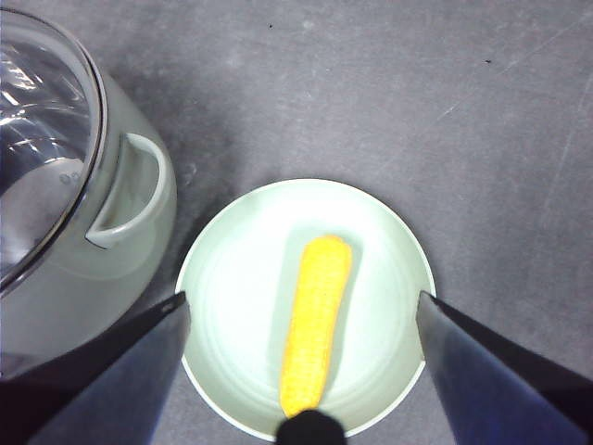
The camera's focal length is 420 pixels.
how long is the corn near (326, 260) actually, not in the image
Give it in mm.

Best guess, 128mm.

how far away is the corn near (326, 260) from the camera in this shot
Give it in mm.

315mm or so.

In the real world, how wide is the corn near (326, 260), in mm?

Somewhere near 31mm.

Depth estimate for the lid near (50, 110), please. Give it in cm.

Approximately 36cm.

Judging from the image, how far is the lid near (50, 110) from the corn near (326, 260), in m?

About 0.27m apart.

